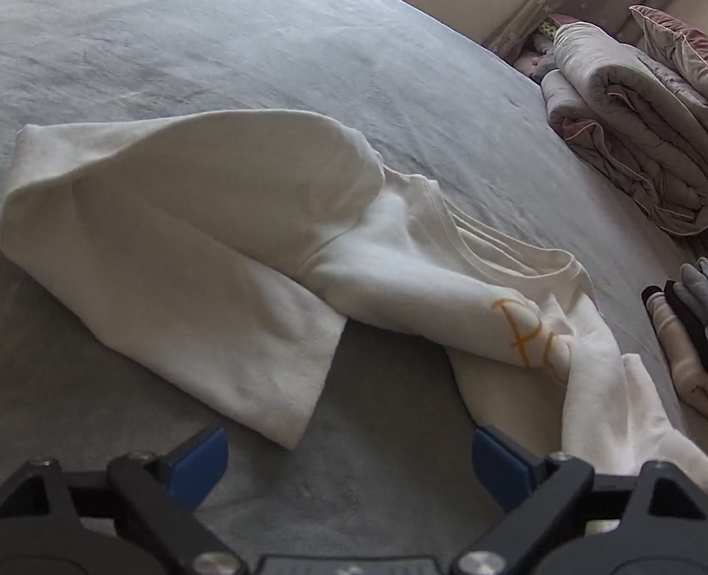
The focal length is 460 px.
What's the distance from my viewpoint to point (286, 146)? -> 0.227 m.
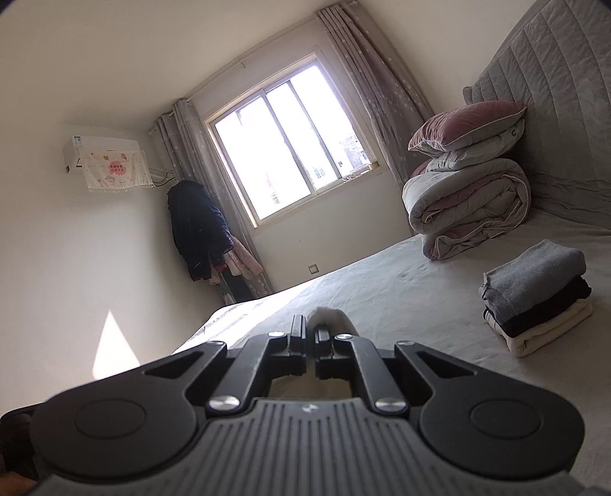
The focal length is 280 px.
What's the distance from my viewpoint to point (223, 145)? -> 2.839 m.
